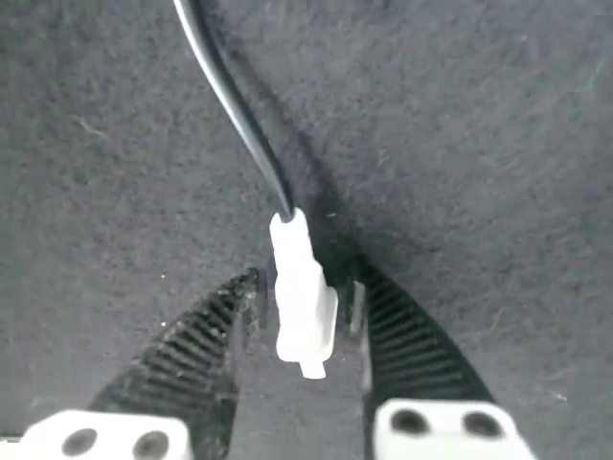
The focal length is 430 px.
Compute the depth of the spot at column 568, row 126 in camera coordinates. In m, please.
0.091 metres
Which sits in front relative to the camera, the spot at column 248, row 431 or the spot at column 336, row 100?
the spot at column 336, row 100
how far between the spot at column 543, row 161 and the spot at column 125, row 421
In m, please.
0.098 metres
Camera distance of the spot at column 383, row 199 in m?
0.106 metres
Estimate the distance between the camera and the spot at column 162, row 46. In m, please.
0.091 metres
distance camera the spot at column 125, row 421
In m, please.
0.076 metres
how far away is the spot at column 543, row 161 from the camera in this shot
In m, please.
0.096 metres
